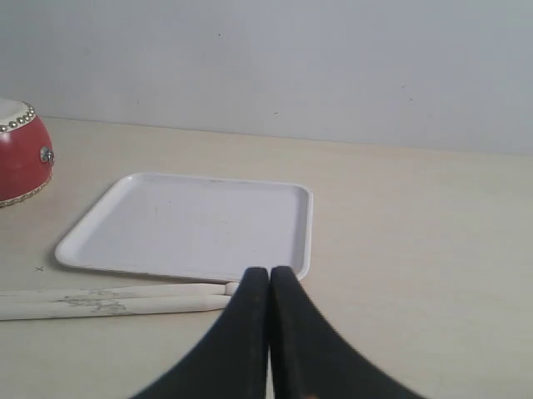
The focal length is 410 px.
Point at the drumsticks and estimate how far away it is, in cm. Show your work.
Pixel: (108, 299)
Opposite edges: (118, 287), (119, 315)
Size in the image = √((119 - 118)² + (315 - 287)²) = 28 px
Real size ≈ 2.5 cm
Distance from the camera = focal length · real size / size in the image = 410 · 2.5 / 28 = 36.6 cm
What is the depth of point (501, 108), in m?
0.616
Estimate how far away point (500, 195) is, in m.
0.551
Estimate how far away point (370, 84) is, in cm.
63.3
